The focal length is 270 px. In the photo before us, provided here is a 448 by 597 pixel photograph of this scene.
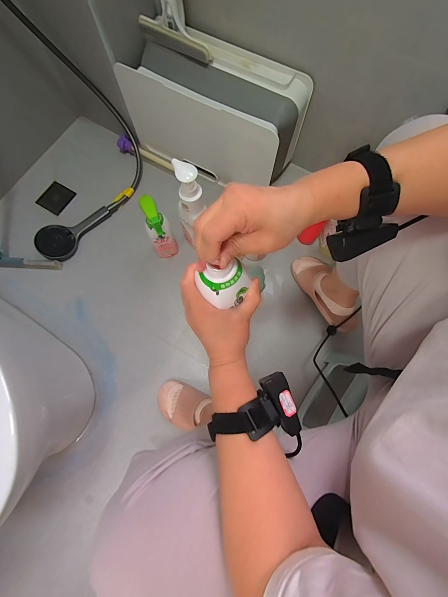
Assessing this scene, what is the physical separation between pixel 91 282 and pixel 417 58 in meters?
0.944

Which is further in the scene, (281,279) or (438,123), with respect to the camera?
(281,279)

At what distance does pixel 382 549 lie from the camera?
0.194 m

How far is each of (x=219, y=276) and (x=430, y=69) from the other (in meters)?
0.681

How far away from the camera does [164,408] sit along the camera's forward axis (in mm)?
700

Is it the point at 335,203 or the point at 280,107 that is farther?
the point at 280,107

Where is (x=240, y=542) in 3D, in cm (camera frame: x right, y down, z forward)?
(1.4, 21.2, 23.4)

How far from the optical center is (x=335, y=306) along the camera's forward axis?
0.690m

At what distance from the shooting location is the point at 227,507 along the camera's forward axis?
0.827ft

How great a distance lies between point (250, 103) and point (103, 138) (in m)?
0.588

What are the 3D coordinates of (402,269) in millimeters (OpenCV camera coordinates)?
(237, -39, 357)

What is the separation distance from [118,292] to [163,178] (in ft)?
1.347

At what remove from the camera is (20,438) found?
35.2 centimetres

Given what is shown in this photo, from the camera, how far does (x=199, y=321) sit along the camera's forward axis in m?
0.312

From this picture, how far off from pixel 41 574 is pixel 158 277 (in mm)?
757

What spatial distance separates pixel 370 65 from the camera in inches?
23.53

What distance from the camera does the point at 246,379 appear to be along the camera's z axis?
30.6 centimetres

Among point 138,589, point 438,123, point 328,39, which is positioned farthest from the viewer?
point 328,39

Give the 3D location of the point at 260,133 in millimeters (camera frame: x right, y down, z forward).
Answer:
(86, -392, 641)

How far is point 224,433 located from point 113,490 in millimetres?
566

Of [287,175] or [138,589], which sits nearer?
[138,589]

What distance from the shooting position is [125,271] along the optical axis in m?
0.818

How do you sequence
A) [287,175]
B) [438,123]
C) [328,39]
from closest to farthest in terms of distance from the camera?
1. [438,123]
2. [328,39]
3. [287,175]
